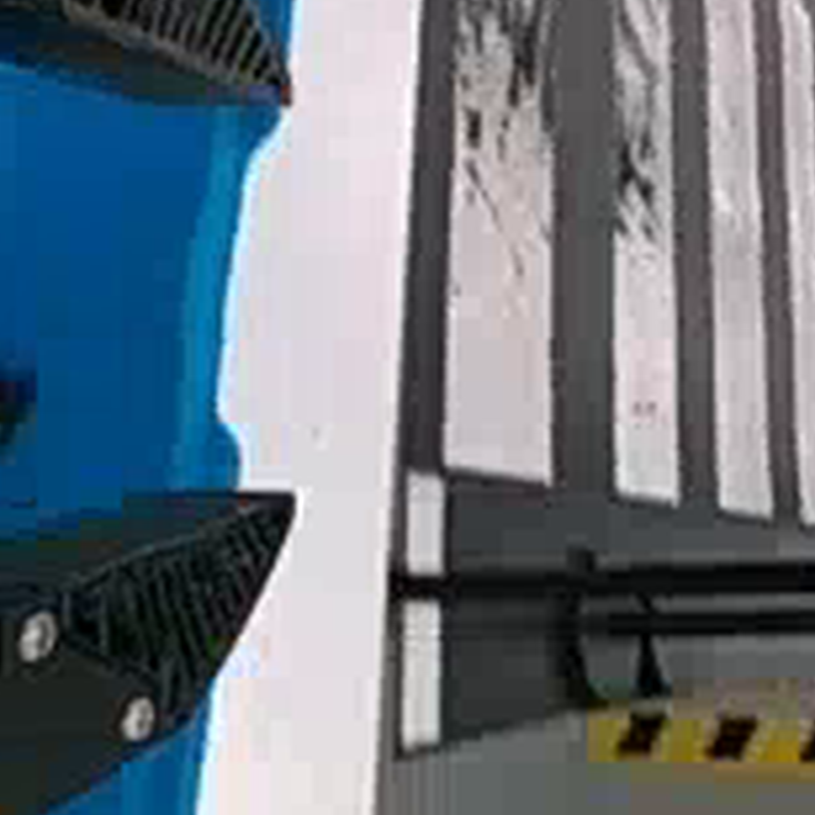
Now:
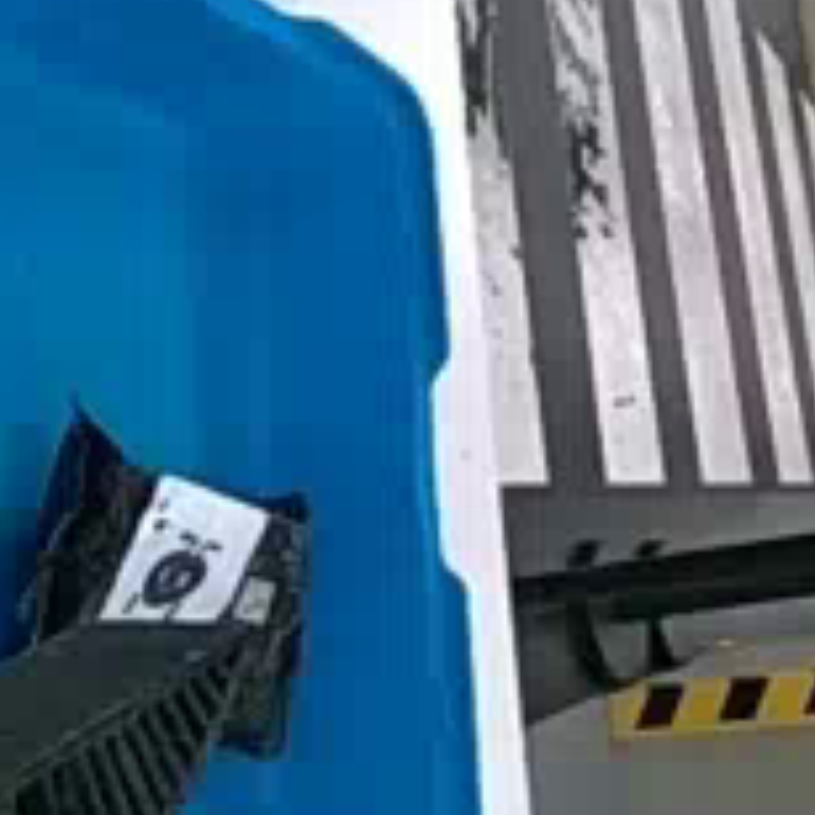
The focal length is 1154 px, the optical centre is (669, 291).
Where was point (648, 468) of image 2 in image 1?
[662, 483]
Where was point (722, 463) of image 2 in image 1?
[742, 490]
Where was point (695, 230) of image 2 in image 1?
[743, 245]
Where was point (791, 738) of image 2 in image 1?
[779, 785]
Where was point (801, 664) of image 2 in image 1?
[797, 709]
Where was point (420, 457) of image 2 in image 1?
[217, 261]
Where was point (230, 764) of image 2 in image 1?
out of view
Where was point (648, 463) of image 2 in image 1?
[663, 478]
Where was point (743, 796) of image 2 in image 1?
out of view
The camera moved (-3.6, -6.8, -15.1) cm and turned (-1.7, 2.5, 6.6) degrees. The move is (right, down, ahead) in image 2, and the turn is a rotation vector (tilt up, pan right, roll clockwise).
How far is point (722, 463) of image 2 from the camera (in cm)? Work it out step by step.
In image 1: (742, 490)
Lens distortion: small
With the camera's turn undone = (742, 490) rotated by (1.7, -2.5, -6.6) degrees = (712, 448)
Shift in y = 448 - 463 = -15 px
Pixels from centre = 448 - 291 = 157 px
Depth = (focal length · move down - pixels from centre · move ahead) / shift = (1154 · (-6.8) - 157 · (-15.1)) / (-15) = (-7847.2 - (-2370.7)) / (-15) = -5476.5 / (-15) = 365.1 cm
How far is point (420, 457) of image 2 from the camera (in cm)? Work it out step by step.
In image 1: (217, 261)
Lens distortion: small
With the camera's turn undone = (217, 261) rotated by (1.7, -2.5, -6.6) degrees = (155, 282)
Shift in x = 155 - 420 = -265 px
Pixels from centre = 155 - 669 = -514 px
Depth = (focal length · move right - pixels from centre · move ahead) / shift = (1154 · (-3.6) - (-514) · (-15.1)) / (-265) = (-4154.4 - 7761.4) / (-265) = -11915.8 / (-265) = 45.0 cm
